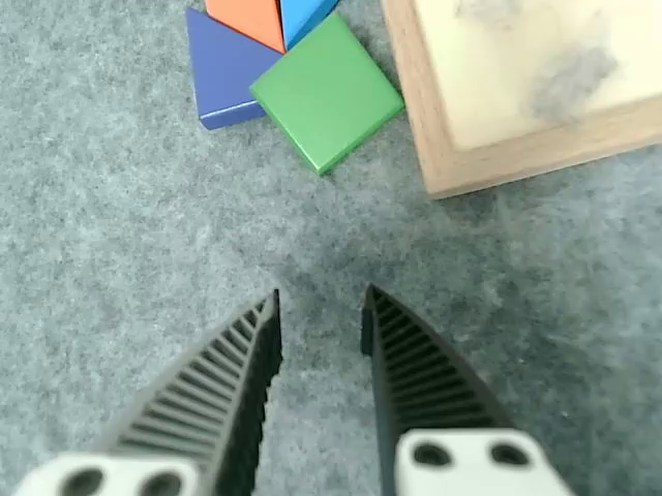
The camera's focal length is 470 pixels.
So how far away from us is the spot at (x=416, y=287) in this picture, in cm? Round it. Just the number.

14

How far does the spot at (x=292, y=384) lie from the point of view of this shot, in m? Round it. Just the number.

0.15

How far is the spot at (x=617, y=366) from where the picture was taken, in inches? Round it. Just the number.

5

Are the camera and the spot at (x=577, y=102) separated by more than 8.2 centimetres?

Yes.

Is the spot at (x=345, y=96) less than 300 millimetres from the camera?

Yes.

